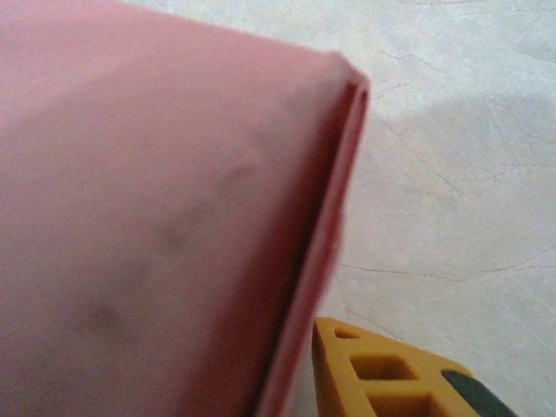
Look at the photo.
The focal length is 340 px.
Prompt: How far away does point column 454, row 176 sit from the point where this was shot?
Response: About 5.3 in from the camera.

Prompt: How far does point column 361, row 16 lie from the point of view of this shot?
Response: It's 7.0 in away.

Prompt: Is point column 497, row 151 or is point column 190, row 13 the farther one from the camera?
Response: Point column 190, row 13 is the farther one.

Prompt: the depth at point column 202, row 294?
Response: Close to 4.3 in.

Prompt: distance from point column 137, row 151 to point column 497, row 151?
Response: Around 5.5 in.

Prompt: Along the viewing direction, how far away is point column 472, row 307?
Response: Approximately 4.5 in.

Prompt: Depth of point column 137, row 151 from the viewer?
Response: Estimated at 5.0 in.

